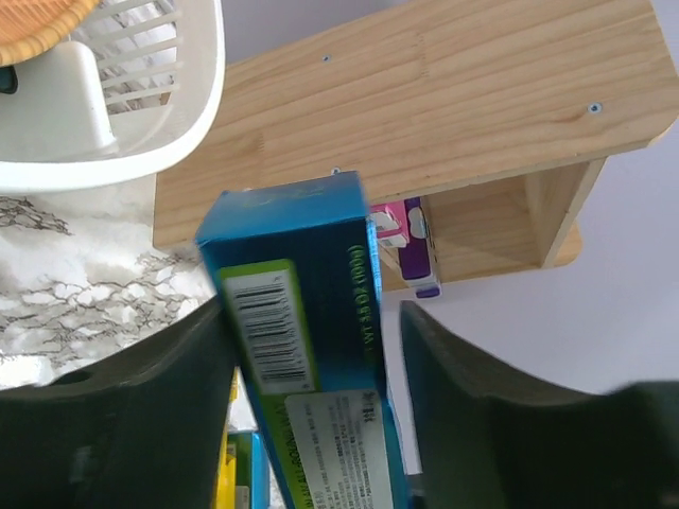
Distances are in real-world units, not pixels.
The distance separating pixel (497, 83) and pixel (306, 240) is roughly 0.32 meters.
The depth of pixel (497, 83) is 0.35 meters.
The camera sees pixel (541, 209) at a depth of 0.57 meters.
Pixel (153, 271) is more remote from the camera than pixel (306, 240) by 0.32 meters.
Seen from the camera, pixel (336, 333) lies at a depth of 0.12 meters.
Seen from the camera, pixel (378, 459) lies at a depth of 0.15 meters.
